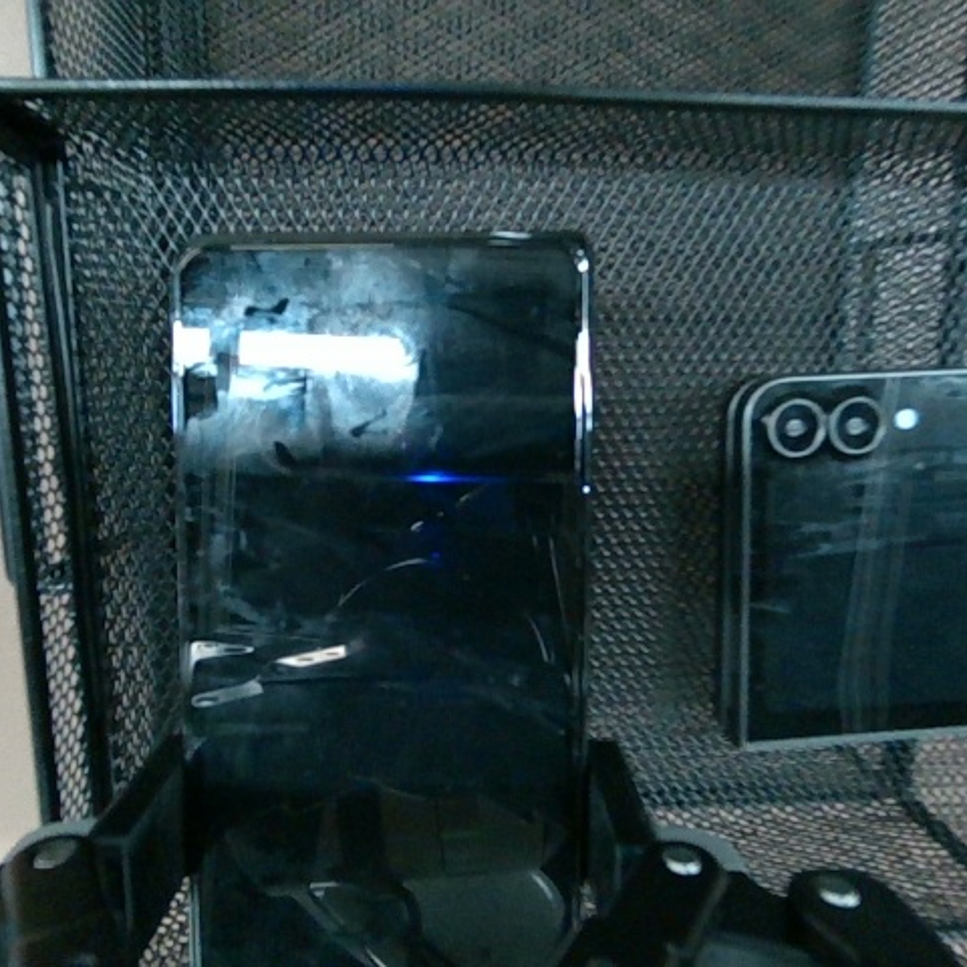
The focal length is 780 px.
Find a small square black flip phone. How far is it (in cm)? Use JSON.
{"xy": [897, 555], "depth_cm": 16.5}
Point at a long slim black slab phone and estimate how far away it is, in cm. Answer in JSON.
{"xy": [383, 605], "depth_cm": 13.3}
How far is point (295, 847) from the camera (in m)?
0.136
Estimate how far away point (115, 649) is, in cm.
18.3
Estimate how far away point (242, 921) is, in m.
0.137
